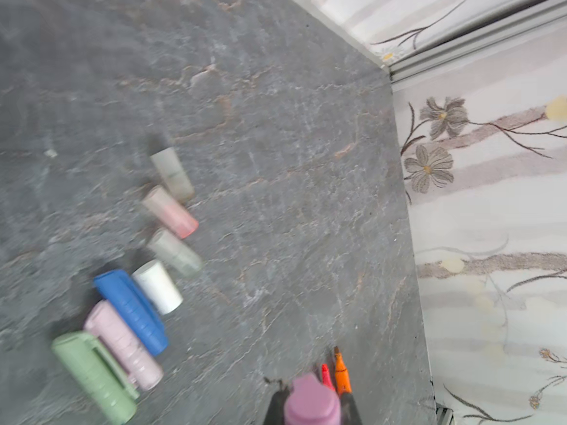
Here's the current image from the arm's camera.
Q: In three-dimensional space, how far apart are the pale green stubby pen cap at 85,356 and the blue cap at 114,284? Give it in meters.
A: 0.037
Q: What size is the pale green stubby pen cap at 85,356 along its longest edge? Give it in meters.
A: 0.057
